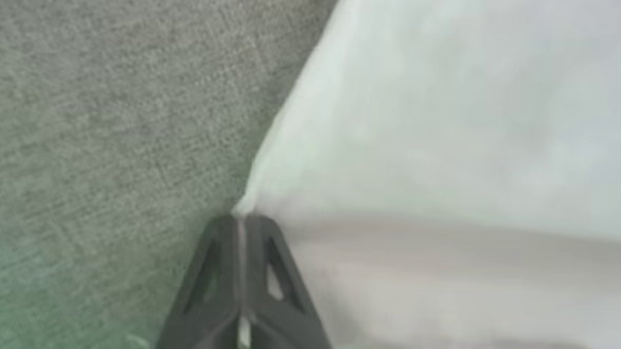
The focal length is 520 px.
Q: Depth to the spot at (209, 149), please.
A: 8.7 centimetres
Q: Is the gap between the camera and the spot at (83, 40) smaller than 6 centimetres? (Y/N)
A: N
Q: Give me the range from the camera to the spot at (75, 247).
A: 8.1 centimetres
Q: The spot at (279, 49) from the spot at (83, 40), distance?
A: 3.3 centimetres
